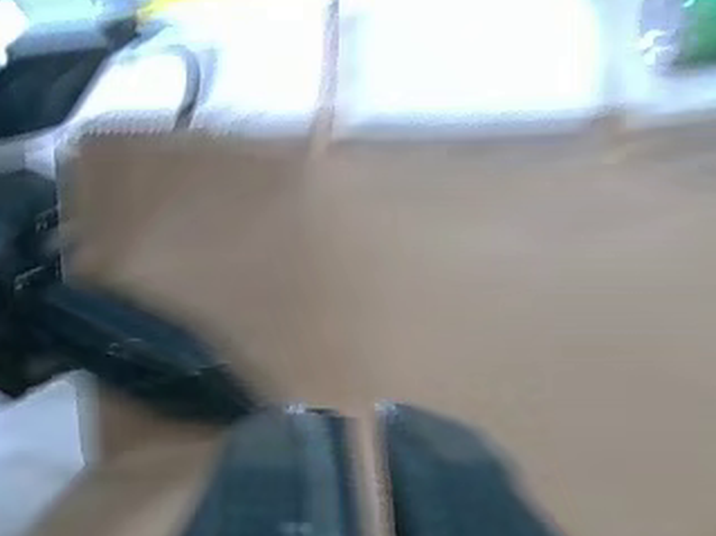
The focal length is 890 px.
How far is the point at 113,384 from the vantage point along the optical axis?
0.19 meters

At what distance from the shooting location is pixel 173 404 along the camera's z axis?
0.19 m

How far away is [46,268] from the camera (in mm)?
210

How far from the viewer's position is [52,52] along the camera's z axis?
206 mm

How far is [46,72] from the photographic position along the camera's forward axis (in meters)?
0.21

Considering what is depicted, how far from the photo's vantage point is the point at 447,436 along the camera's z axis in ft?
0.28

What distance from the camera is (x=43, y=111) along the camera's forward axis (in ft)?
0.71

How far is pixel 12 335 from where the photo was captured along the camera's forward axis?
0.21 meters

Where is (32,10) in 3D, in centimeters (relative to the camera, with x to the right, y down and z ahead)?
(-7.5, -6.0, 20.2)

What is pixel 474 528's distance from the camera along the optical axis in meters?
0.07
